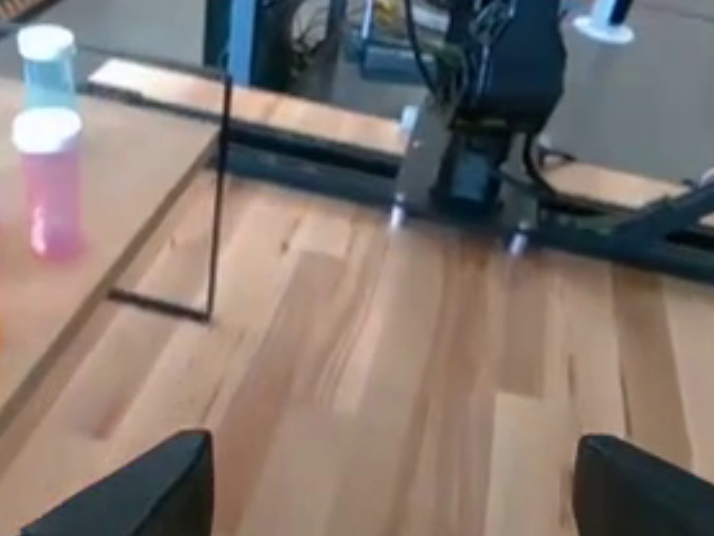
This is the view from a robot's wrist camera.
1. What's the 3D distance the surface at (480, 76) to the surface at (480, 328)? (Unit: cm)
roughly 20.0 centimetres
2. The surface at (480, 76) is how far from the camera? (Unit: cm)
I'd estimate 66.9 centimetres.
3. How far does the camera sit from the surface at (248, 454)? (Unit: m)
That's 0.486 metres.
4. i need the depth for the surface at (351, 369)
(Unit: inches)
Estimated at 22.1 inches.
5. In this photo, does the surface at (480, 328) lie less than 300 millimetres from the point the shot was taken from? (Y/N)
N
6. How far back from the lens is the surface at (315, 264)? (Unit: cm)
Somewhere near 65.7 centimetres.
